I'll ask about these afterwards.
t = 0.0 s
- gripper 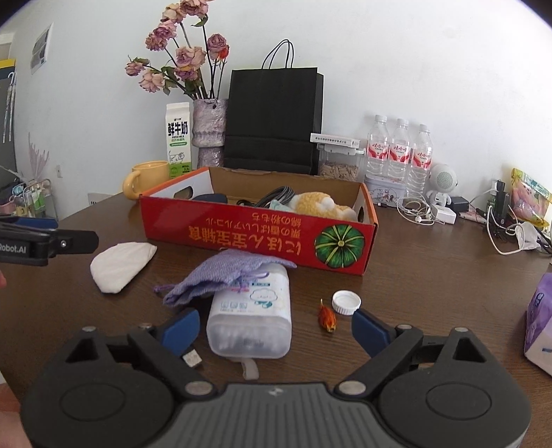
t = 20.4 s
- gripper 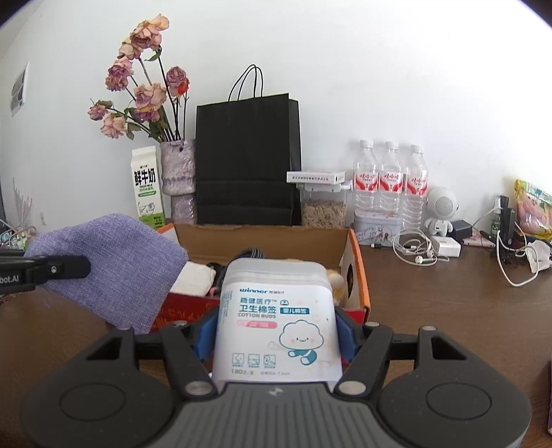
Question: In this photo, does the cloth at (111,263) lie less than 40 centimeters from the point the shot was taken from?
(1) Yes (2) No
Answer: 1

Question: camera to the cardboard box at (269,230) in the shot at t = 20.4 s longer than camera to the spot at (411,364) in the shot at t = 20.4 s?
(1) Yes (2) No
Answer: 1

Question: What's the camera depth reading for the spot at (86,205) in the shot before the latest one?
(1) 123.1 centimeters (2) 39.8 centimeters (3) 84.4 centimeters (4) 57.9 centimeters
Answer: 1

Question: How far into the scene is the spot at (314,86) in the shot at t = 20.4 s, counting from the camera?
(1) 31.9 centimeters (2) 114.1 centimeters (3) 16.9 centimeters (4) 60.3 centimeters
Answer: 4

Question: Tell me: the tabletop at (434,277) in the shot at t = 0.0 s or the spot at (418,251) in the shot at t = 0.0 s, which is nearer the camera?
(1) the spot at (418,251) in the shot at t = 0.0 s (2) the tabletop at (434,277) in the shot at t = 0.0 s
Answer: 2

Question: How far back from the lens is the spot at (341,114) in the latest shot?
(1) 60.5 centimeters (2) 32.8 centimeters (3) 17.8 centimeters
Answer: 1

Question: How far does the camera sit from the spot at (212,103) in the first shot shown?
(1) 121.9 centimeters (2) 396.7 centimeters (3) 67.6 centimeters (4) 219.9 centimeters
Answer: 3

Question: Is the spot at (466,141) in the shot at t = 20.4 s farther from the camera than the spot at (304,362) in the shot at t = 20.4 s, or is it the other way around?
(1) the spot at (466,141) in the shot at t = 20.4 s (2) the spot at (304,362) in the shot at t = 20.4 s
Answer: 1

